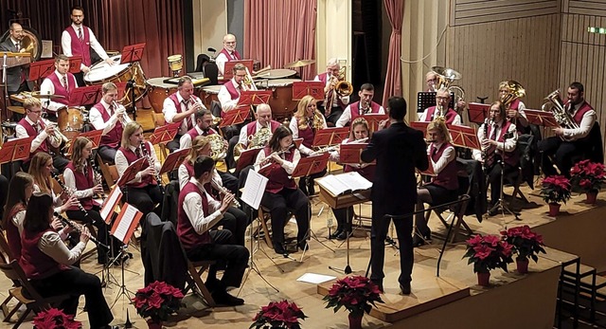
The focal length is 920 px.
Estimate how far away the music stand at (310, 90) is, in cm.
1077.3
